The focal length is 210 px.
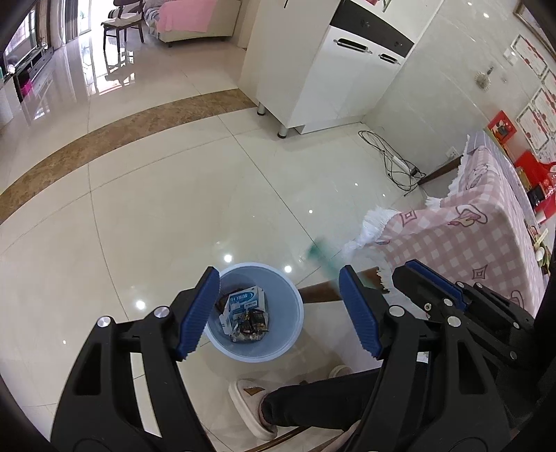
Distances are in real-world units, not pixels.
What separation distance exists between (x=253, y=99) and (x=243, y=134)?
34.2cm

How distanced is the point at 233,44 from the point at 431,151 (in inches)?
89.42

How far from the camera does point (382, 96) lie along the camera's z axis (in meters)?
1.311

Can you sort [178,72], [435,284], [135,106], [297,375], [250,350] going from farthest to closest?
[178,72], [135,106], [297,375], [250,350], [435,284]

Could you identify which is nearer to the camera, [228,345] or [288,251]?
[228,345]

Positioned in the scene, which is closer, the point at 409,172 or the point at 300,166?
the point at 300,166

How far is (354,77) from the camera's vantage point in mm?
960

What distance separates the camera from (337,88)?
98.6 centimetres

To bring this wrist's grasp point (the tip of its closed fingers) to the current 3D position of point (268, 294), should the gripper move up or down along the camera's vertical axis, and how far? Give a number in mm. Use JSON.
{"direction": "down", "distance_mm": 207}

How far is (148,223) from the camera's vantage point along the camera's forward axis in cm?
70.9

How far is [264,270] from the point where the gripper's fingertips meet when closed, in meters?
0.405

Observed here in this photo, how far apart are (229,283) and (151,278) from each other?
0.309 meters

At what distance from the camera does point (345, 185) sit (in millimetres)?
1120

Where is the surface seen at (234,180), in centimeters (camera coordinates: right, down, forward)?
(-19.8, -14.7, 92.0)

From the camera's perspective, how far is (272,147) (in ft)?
3.588

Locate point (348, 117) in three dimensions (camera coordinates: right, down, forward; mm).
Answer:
(490, -685, 1359)

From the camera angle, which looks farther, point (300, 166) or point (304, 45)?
point (300, 166)

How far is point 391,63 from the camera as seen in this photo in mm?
979

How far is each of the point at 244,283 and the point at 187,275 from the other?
8.82 inches

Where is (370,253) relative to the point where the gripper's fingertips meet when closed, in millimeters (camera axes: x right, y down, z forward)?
(156, 32, 209)

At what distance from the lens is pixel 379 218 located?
0.799ft

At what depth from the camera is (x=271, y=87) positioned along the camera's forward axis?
1021 millimetres

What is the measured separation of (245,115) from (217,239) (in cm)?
79.4

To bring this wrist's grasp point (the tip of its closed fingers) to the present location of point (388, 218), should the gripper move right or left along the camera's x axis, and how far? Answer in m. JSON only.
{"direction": "right", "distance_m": 0.132}

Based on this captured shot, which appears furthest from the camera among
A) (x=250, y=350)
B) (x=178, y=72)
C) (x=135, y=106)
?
(x=178, y=72)

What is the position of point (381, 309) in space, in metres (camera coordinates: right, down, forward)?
(0.042, 0.039, 0.074)

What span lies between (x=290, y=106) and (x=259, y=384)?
1.204 m
